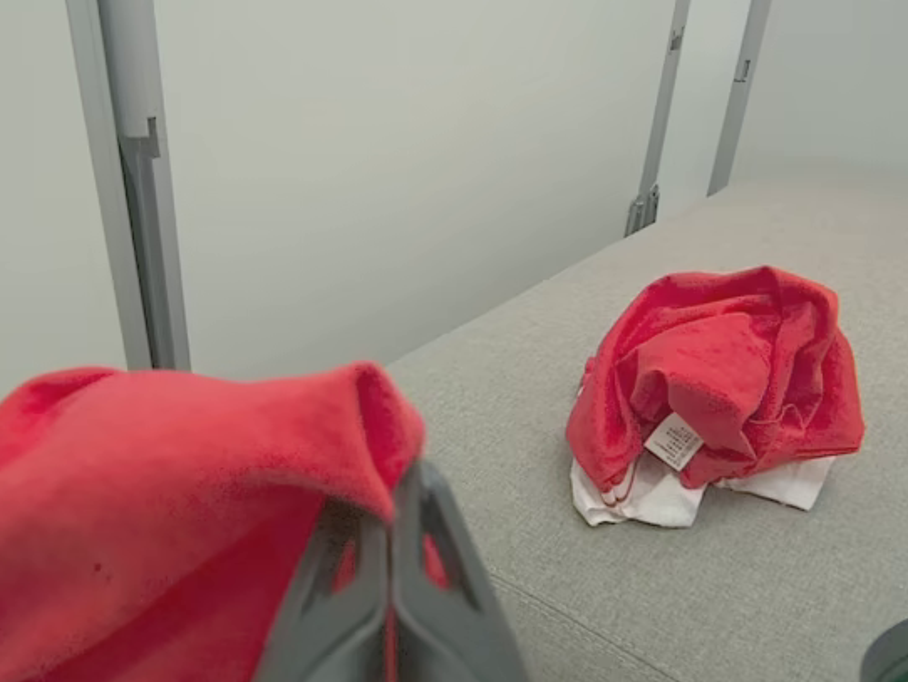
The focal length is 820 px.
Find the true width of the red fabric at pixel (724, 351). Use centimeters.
15.6 cm
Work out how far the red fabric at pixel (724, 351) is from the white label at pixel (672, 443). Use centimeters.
6.1 cm
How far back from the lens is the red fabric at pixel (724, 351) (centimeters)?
43.4 cm
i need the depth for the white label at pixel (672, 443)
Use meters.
0.464 m
